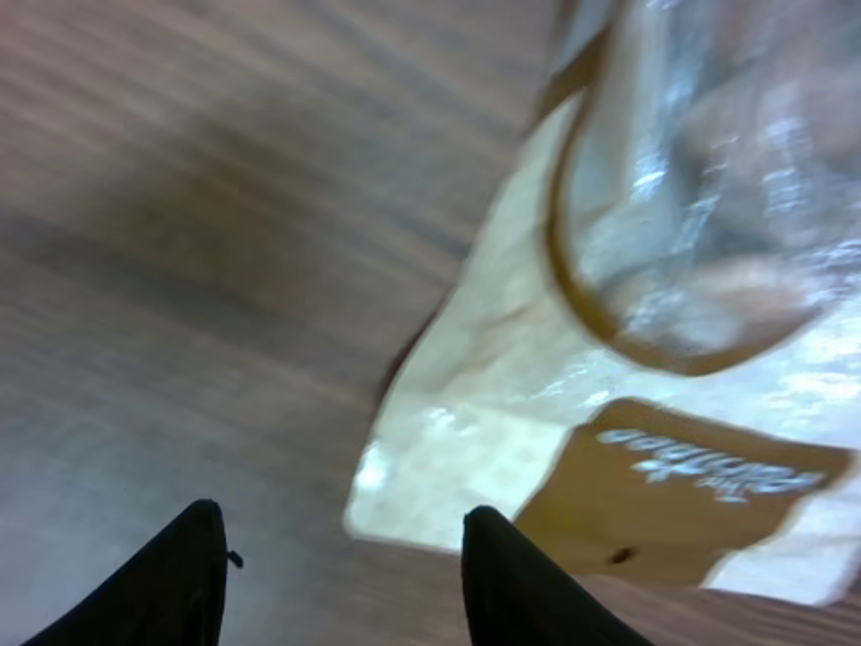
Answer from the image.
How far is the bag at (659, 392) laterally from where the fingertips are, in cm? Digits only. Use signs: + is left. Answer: -8.4
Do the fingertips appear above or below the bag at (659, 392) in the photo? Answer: below
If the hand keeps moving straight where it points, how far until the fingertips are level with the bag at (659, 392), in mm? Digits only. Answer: 63
